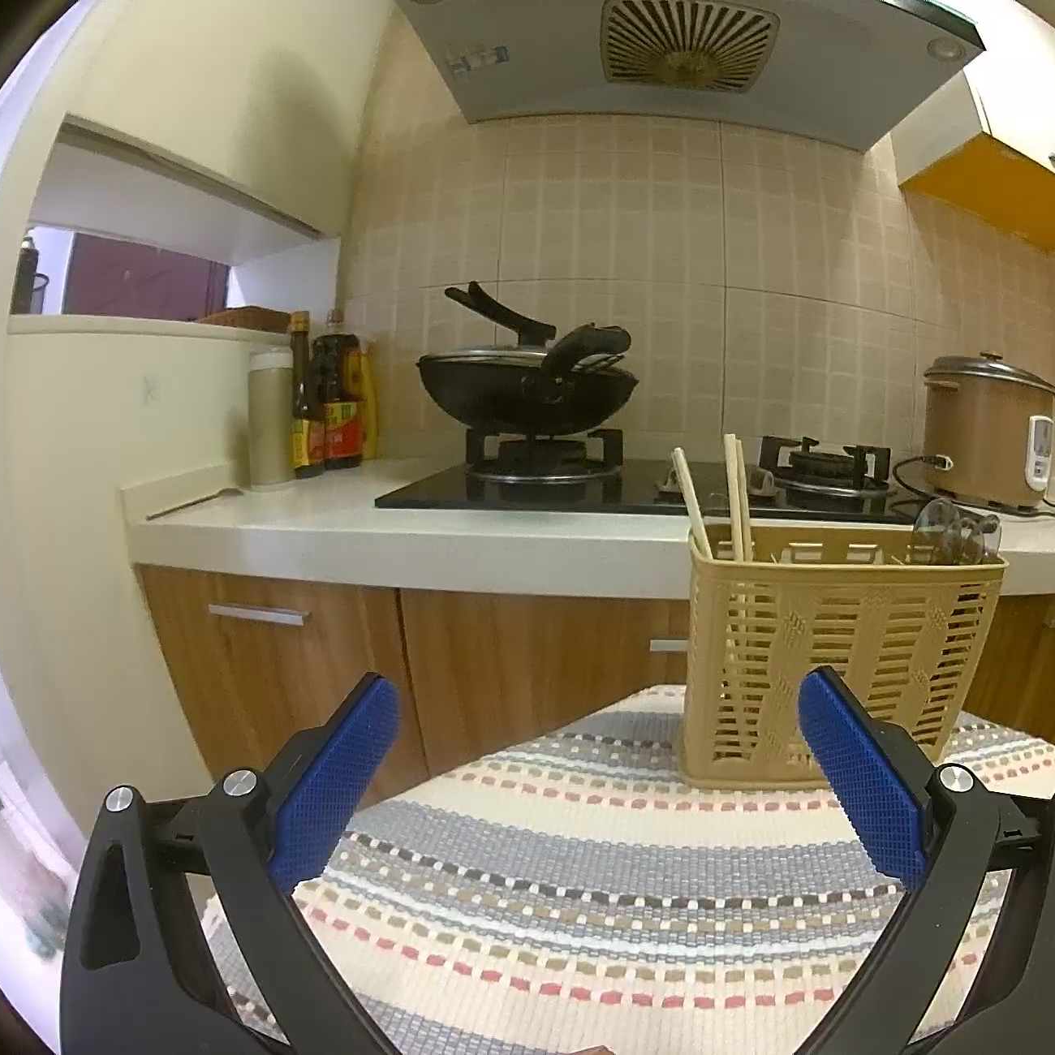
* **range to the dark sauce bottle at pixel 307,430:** 677 mm
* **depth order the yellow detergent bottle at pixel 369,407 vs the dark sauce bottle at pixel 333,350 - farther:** the yellow detergent bottle
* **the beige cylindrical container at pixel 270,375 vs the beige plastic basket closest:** the beige plastic basket
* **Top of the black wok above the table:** 266 mm
